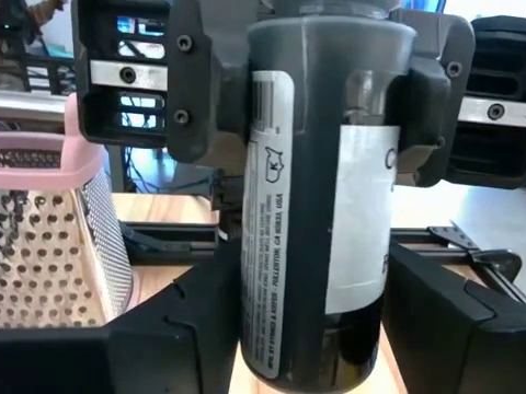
Question: depth of the white label seen at 267,171
I need it in cm.
Answer: 7.7cm

Question: Okay, and how long is the white label seen at 267,171? I need it in cm.
Answer: 7.0cm

Question: What distance is the dark bottle seen at 329,49 from the camera at? I need it in cm.
Answer: 6.6cm

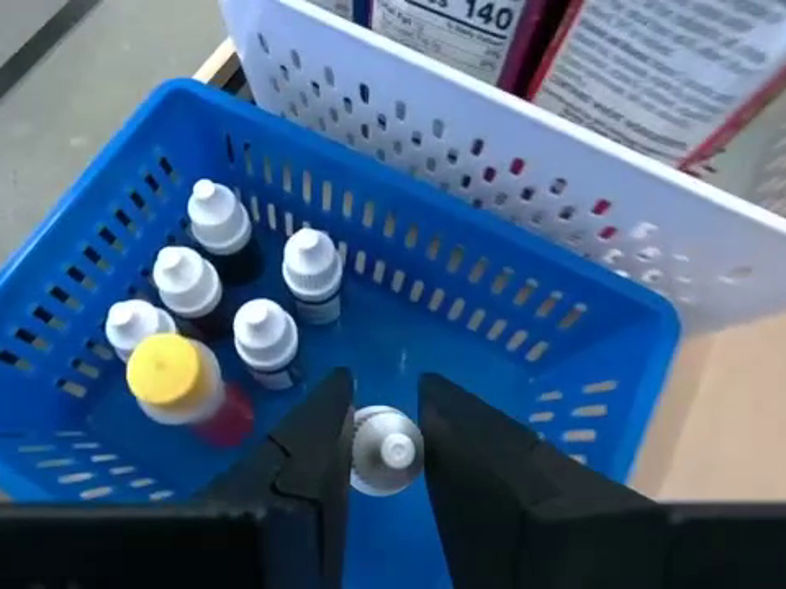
Question: depth of the blue bin seen at 475,305
I need it in cm.
Answer: 16.3cm

Question: What distance is the small white-capped bottle seen at 311,267 from the camera at? I need it in cm.
Answer: 14.7cm

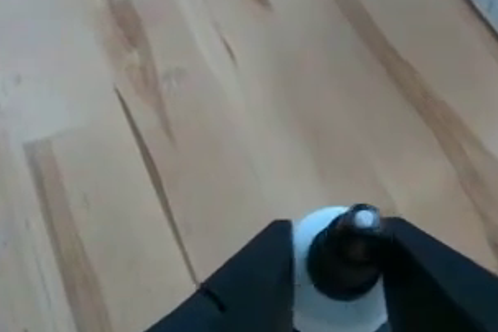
Question: depth of the small dark nozzle seen at 342,252
I need it in cm.
Answer: 9.5cm

